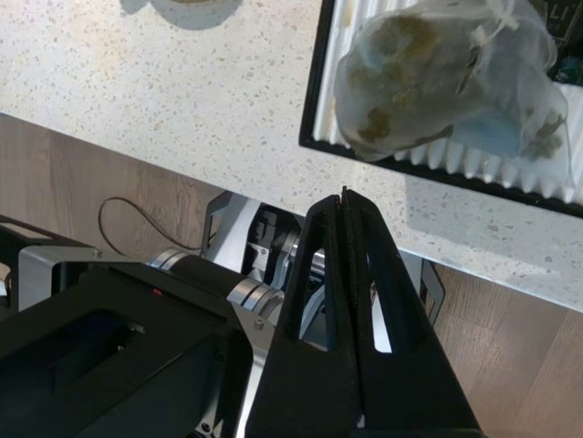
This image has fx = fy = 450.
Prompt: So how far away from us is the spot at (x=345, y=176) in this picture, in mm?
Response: Roughly 296mm.

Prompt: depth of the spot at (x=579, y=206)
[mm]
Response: Roughly 118mm.

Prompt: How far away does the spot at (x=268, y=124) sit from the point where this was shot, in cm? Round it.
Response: Roughly 31cm.

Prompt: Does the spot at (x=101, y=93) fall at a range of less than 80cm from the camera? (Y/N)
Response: Y.

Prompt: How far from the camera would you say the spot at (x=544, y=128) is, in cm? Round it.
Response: Roughly 11cm.

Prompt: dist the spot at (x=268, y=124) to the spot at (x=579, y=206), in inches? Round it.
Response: Roughly 9in.

